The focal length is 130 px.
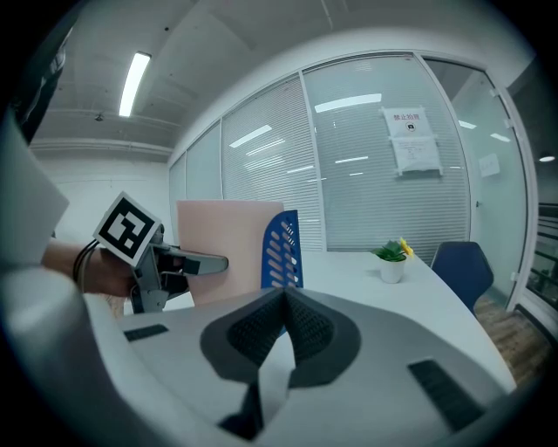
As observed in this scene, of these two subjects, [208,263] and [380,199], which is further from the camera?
[380,199]

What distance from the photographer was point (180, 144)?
201.1 centimetres

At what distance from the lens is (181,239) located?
0.564 feet

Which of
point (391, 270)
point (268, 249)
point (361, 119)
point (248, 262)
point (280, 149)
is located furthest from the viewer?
point (280, 149)

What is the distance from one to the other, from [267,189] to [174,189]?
241.0cm

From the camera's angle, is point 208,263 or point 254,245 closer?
point 208,263

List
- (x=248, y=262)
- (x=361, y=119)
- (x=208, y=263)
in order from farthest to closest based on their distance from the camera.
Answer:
(x=361, y=119), (x=248, y=262), (x=208, y=263)

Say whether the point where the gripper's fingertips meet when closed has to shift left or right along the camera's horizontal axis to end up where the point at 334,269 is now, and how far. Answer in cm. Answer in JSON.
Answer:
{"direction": "right", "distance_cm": 25.9}

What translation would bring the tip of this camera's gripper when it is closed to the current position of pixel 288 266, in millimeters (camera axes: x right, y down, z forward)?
(16, 48, 187)

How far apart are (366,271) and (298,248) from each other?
17.09 inches

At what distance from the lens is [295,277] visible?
0.309 metres

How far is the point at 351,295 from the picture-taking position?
15.52 inches

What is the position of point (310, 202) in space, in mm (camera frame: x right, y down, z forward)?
(195, -150, 938)

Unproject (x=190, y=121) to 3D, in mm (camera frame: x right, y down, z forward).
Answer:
(-1738, -1874, 1773)

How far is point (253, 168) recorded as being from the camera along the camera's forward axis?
1166mm

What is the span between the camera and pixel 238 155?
4.083 ft

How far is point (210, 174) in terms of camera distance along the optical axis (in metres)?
1.514

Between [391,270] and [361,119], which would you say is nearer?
[391,270]

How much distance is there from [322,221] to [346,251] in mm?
272

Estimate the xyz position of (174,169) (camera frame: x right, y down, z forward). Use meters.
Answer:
(-2.299, -1.112, 2.186)

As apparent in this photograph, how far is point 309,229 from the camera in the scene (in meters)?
0.963

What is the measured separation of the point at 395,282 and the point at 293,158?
0.998 meters

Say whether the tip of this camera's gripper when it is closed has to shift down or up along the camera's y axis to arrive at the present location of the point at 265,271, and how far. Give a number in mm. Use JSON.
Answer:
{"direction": "down", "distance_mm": 44}

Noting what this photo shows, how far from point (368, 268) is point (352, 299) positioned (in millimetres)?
261

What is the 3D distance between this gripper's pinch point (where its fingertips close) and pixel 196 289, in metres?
0.153

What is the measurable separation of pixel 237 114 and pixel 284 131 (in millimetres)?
763

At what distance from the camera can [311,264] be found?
72.5 centimetres
